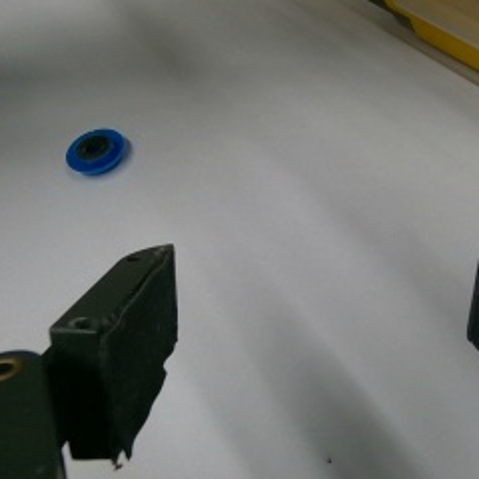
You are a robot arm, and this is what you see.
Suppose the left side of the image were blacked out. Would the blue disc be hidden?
yes
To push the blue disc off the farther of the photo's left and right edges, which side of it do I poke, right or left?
left
